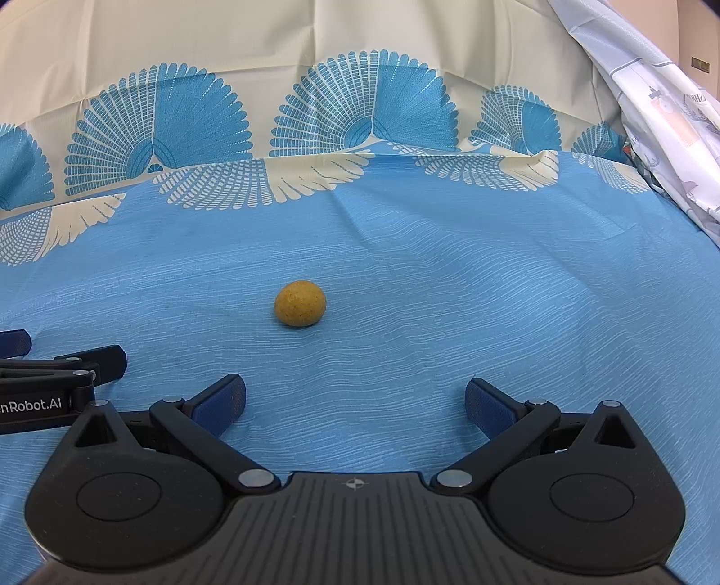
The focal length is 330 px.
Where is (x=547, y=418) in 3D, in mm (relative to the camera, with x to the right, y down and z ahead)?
(51, 31, 76)

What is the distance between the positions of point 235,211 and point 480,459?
28.1cm

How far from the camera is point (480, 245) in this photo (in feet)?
0.719

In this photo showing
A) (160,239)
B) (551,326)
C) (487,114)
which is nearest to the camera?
(551,326)

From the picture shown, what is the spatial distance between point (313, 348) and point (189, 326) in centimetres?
7.3

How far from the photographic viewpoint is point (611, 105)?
493mm

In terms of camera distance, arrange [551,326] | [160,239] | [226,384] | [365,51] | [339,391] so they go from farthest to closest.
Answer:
[365,51] → [160,239] → [551,326] → [339,391] → [226,384]

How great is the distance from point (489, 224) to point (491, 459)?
0.773ft

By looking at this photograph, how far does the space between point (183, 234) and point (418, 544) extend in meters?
0.279

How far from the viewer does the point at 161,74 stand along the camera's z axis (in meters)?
0.293

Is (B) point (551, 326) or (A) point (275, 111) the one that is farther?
(A) point (275, 111)

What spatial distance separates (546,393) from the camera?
13.3 centimetres

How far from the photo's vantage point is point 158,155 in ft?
1.116

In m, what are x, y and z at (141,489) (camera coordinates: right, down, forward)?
(-0.040, 0.035, 0.046)

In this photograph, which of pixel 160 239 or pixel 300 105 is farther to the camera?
pixel 300 105

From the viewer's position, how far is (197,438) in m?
0.069

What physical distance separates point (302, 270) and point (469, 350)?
0.366 ft

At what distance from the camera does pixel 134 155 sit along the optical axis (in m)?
0.327

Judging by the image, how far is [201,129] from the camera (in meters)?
0.346

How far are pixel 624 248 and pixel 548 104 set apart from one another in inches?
15.24

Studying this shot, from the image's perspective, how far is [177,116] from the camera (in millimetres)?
325

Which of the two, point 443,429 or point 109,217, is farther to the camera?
point 109,217

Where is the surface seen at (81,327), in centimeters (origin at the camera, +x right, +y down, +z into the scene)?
(-18.1, 1.6, 16.7)
